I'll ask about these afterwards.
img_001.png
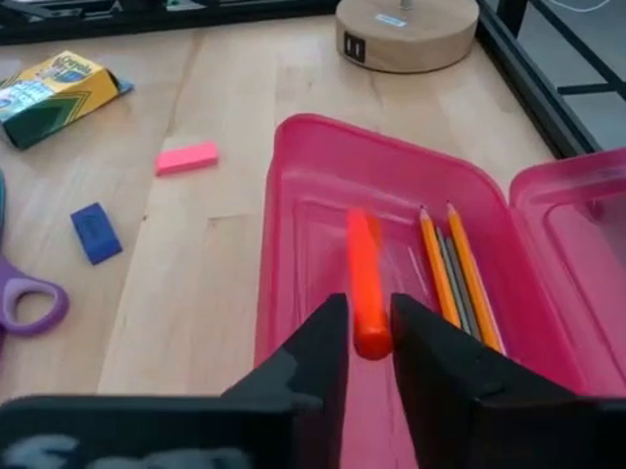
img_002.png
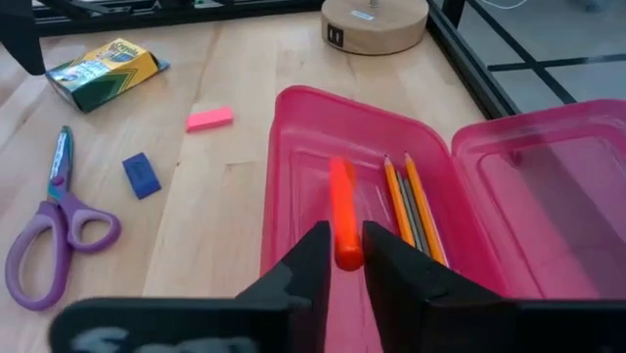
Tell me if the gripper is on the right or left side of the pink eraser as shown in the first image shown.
right
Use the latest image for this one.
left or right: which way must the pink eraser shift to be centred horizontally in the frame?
right
